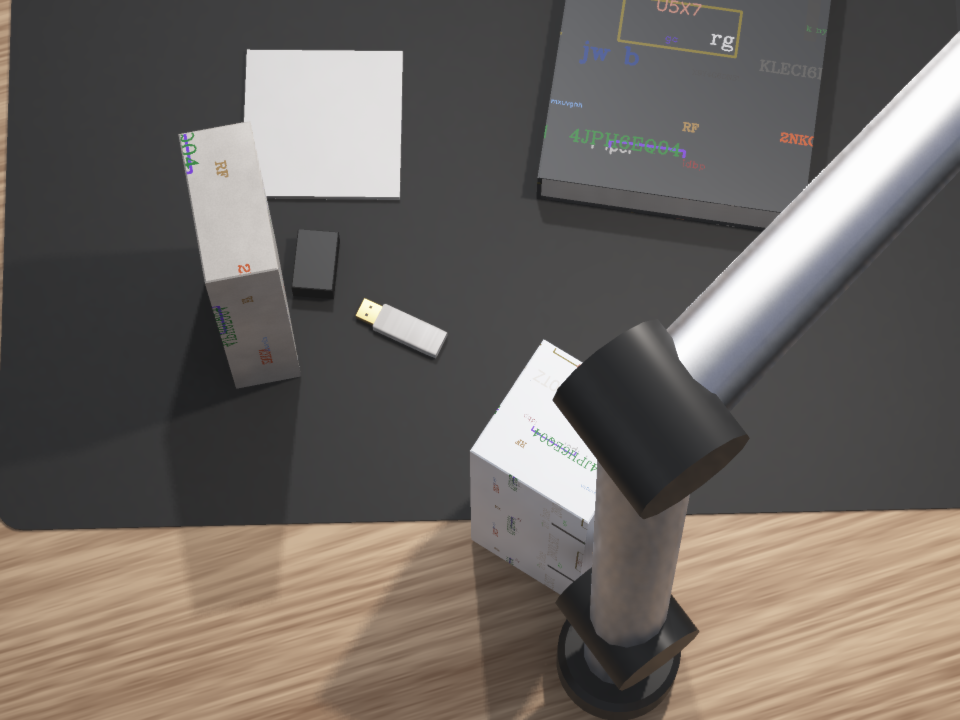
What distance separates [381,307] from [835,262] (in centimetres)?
57.1

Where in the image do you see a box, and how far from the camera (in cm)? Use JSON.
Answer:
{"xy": [535, 479], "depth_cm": 137.6}

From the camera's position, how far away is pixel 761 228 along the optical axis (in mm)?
1617

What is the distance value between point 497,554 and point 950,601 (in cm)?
25.9

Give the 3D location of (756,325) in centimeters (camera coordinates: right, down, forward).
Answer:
(10.6, -1.3, 104.4)

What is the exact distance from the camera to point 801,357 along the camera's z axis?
62.76 inches

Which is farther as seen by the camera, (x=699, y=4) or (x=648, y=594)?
(x=699, y=4)

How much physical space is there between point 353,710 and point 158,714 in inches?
4.31

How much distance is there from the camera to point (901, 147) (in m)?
1.08

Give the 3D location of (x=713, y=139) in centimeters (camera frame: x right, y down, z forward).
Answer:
(13.6, -12.9, 159.8)

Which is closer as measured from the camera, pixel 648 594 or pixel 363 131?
pixel 648 594

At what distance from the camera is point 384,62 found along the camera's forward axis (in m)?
1.65

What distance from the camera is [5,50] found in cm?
165.5

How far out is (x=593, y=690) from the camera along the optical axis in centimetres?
150.2

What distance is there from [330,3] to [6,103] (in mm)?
205

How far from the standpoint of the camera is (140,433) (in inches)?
62.23

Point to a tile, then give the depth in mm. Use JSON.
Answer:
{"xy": [326, 122], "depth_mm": 1633}

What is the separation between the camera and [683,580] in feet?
5.11

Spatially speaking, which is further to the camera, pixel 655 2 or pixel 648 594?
pixel 655 2
